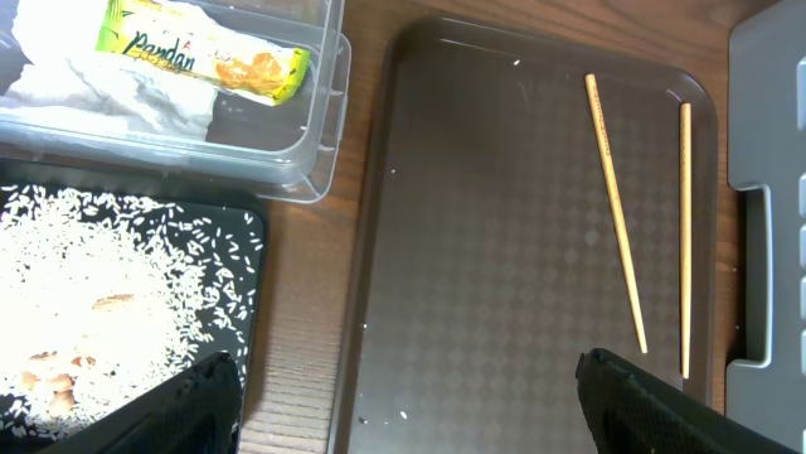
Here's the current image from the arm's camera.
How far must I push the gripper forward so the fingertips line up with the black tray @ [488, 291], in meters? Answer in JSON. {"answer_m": 0.199}
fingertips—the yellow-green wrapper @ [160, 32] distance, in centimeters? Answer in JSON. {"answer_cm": 31.0}
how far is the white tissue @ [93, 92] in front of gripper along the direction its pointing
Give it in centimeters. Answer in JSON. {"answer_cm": 21.0}
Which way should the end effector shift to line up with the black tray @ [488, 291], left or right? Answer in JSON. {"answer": "right"}
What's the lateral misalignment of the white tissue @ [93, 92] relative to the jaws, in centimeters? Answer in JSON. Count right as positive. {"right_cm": -20.7}
